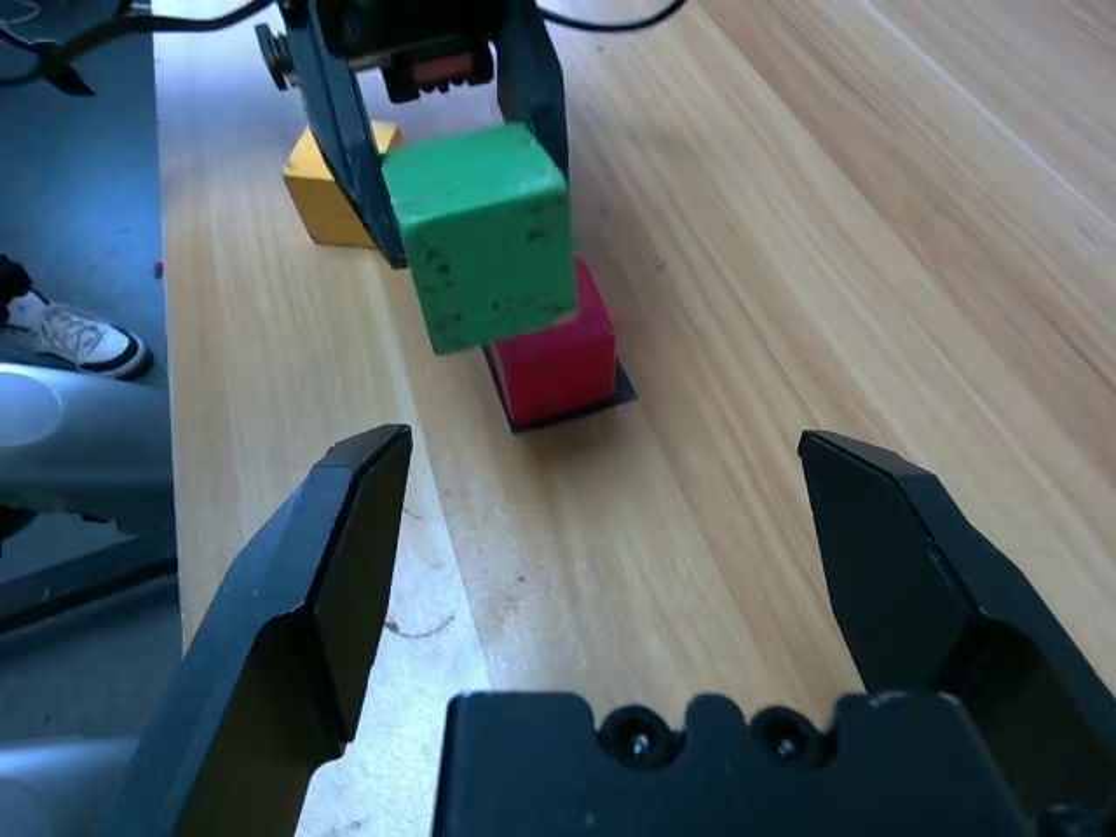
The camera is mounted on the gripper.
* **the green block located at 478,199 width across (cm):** 3.9
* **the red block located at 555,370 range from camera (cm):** 23.5
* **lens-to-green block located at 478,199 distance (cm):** 15.7
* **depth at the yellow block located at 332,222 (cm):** 29.8
